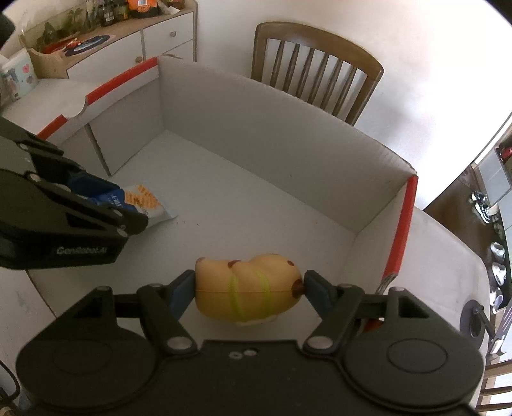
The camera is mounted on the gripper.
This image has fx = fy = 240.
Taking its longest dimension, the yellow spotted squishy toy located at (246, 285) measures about 6.1 cm.
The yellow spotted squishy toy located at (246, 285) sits 12.6 cm from the camera.
